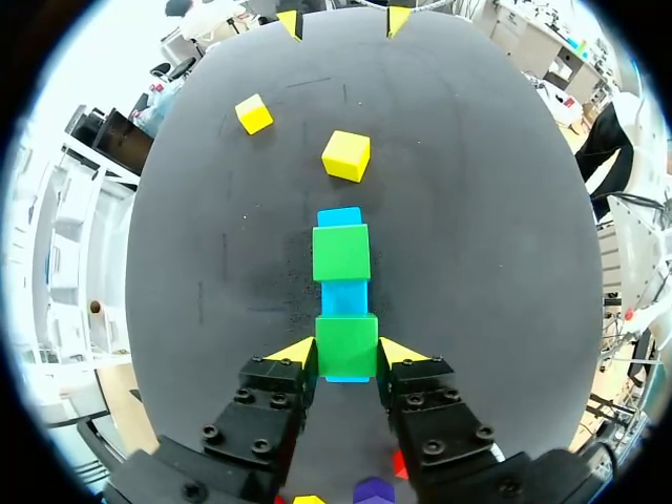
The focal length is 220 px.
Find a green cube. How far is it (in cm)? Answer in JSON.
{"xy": [341, 257], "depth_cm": 11.8}
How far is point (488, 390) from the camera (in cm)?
14.5
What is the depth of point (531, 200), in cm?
16.7
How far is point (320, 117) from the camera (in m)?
0.203
